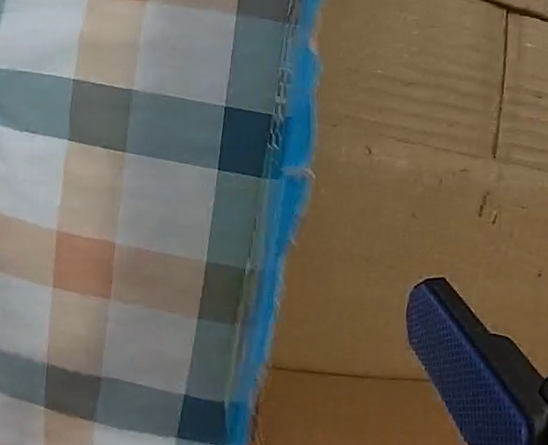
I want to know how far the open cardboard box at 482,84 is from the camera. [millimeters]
242
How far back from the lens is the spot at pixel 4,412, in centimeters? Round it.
25
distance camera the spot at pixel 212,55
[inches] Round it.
9
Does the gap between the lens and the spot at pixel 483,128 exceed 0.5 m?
Nope
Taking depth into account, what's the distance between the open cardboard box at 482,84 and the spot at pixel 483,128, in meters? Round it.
0.02
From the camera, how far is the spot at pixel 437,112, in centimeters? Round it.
24
